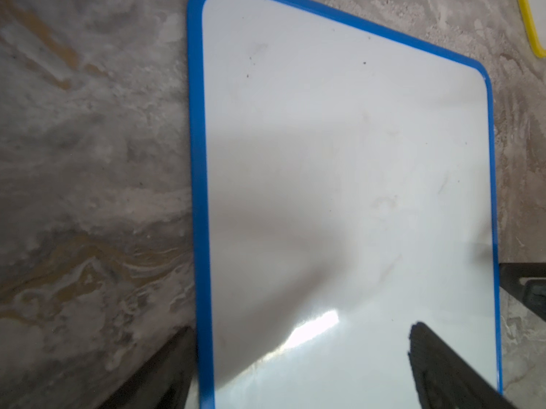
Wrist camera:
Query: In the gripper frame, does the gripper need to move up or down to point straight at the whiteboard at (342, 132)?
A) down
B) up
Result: B
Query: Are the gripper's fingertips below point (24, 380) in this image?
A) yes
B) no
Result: B
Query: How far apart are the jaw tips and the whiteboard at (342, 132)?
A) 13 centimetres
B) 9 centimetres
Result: B
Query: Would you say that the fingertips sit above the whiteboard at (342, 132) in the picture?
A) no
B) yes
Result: A
